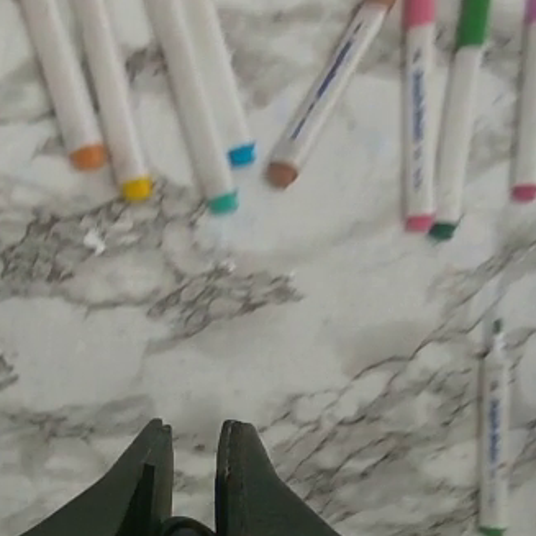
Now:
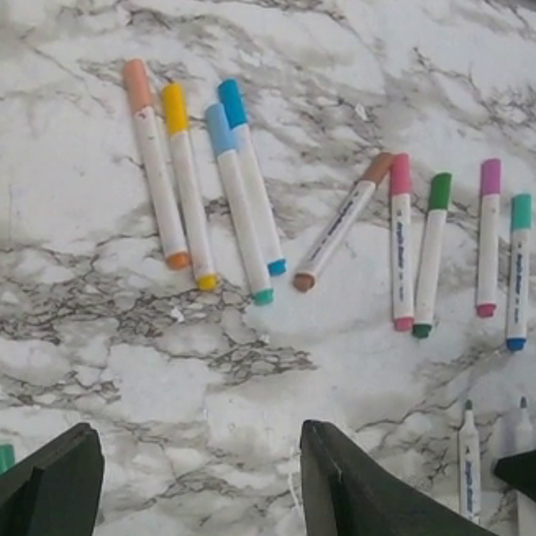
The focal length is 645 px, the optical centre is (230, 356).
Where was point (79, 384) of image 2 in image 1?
out of view
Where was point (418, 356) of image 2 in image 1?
[436, 265]
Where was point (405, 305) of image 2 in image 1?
[422, 196]
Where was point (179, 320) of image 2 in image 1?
[98, 250]
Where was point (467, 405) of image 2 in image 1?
[496, 326]
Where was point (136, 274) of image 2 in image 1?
[24, 184]
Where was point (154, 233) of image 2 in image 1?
[47, 113]
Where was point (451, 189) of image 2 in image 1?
[490, 13]
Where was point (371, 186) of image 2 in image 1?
[379, 14]
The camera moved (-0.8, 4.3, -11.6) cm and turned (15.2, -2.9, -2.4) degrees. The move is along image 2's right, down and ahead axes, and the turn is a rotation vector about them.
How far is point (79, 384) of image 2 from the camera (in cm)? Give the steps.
Same point in image 1: out of view, so can't triangulate
Estimated depth: about 32.9 cm
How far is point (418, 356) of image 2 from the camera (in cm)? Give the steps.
Same point in image 1: (436, 265)
Lens distortion: small
Without the rotation = (436, 265) rotated by (-15.2, 2.9, 2.4) degrees = (473, 447)
Shift in y = 447 - 356 = 91 px
Pixels from centre = 447 - 356 = 91 px
Depth = (focal length * move down - pixels from centre * move ahead) / shift = (645 * 4.3 - 91 * (-11.6)) / 91 = (2773.5 - (-1055.6)) / 91 = 3829.1 / 91 = 42.1 cm
